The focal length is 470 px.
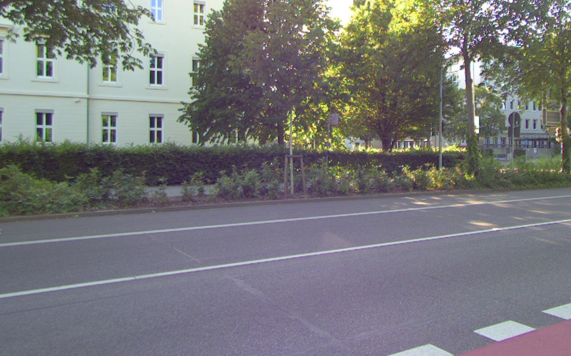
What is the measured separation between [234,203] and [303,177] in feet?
13.5

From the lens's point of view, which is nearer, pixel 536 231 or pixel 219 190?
pixel 536 231

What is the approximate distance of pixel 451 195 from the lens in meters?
14.8

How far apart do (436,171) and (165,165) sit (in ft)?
35.6

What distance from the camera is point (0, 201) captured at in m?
11.0

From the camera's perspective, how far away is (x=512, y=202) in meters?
12.5

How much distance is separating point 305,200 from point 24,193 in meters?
6.99

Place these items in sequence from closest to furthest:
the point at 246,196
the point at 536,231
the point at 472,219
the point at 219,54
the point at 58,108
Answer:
the point at 536,231 < the point at 472,219 < the point at 246,196 < the point at 219,54 < the point at 58,108

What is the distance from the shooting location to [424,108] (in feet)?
85.7

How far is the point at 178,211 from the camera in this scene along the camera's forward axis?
37.6ft

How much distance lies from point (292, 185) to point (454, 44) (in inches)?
315

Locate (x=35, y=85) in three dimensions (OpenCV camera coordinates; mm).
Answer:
(-15200, -5427, 29144)

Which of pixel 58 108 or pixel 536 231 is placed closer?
pixel 536 231

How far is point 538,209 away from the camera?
1100cm

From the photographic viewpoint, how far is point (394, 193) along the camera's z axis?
1602 cm

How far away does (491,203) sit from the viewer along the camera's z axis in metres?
12.4

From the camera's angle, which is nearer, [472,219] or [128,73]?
[472,219]

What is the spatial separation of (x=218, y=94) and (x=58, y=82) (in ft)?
43.2

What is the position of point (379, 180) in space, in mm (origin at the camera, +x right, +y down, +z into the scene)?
(3302, 71, 16507)

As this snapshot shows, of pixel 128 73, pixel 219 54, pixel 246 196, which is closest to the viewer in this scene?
pixel 246 196

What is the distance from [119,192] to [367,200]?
21.9ft

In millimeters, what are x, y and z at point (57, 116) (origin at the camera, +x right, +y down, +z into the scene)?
(-14188, -3719, 29820)

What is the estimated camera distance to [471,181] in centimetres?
1847
